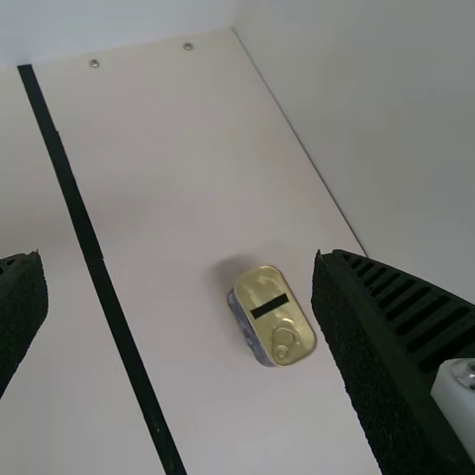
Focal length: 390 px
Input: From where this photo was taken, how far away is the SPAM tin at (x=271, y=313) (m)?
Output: 0.393 m
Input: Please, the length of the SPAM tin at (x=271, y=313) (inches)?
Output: 4.0 in
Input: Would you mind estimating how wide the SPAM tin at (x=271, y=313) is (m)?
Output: 0.065 m
